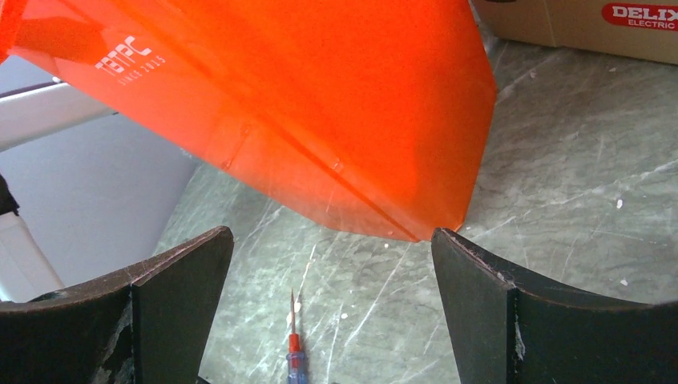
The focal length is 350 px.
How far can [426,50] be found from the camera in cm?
28.8

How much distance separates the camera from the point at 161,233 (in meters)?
0.835

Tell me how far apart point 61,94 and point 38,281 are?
0.244 meters

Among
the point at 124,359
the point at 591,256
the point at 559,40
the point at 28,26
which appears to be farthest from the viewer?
the point at 559,40

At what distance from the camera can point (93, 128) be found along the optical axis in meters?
0.740

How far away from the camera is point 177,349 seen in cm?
10.2

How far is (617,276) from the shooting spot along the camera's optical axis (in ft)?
0.875

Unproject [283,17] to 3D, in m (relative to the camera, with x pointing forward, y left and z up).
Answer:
(0.182, 0.029, 0.092)

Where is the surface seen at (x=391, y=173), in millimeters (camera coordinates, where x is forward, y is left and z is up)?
(277, -42, 15)

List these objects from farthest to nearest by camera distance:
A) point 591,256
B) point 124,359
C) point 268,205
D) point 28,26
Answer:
point 268,205, point 591,256, point 28,26, point 124,359

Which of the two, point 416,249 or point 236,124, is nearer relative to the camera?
point 236,124

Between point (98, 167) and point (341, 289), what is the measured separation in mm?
633

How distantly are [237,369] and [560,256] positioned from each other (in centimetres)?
41.1

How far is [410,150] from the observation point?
0.287 metres

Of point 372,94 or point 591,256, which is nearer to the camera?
point 372,94

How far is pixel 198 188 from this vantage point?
2.675 feet

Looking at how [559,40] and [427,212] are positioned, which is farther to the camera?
[559,40]

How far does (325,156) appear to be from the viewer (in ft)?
0.813

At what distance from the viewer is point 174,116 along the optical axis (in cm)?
27.1

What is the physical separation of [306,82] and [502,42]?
37.3 cm

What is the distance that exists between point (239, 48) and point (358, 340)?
1.040 feet

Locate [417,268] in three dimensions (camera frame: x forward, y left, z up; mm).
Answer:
(376, -86, -83)

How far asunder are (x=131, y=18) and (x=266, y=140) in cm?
10.6
